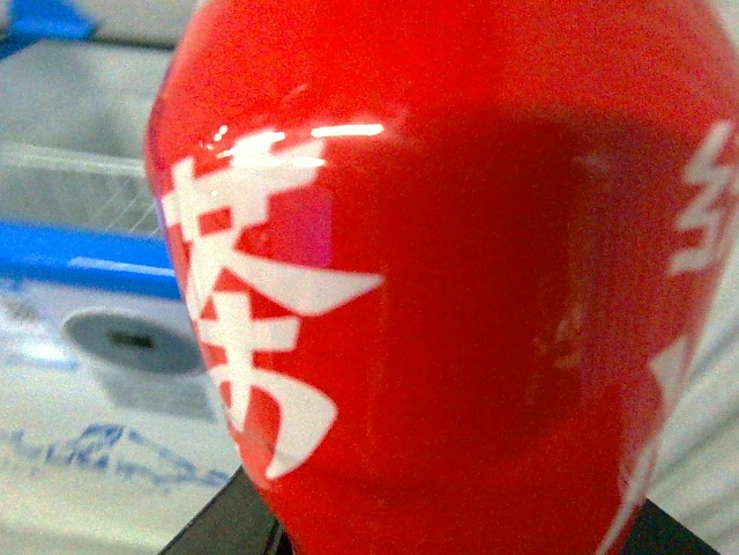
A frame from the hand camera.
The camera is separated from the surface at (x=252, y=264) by 8.3 centimeters.
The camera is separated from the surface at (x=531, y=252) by 7.6 centimeters.
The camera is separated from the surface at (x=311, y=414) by 7.6 centimeters.
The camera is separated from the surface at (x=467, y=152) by 7.5 centimeters.
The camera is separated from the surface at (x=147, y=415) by 43.4 centimeters.
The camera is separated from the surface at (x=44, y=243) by 30.1 centimeters.
